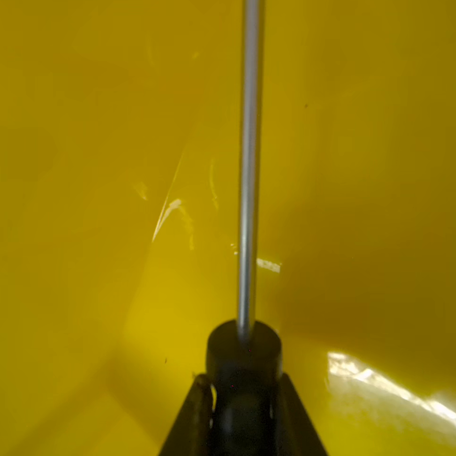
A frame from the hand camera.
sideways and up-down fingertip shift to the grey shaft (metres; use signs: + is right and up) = +0.002, +0.032
